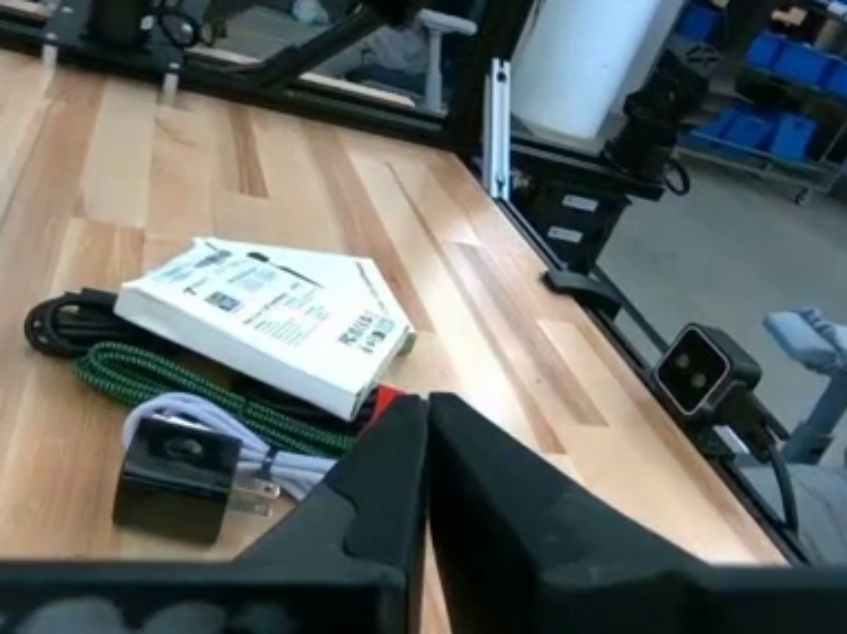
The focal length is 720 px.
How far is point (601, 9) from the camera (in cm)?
382.5
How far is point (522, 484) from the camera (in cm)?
7.4
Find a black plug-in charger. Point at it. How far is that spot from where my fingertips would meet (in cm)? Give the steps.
Where the fingertips would meet: at (432, 427), depth ≈ 11.0 cm
Black plug-in charger: at (180, 459), depth ≈ 25.3 cm
Forward = object depth - fingertip depth = 25.3 - 11.0 = 14.3 cm
Right of the fingertips ≈ -7.5 cm
Down from the fingertips ≈ 3.7 cm
Total distance = sqrt(forward^2 + right^2 + down^2) = sqrt(14.3^2 + (-7.5)^2 + 3.7^2) = 16.6 cm
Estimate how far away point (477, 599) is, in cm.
7.6
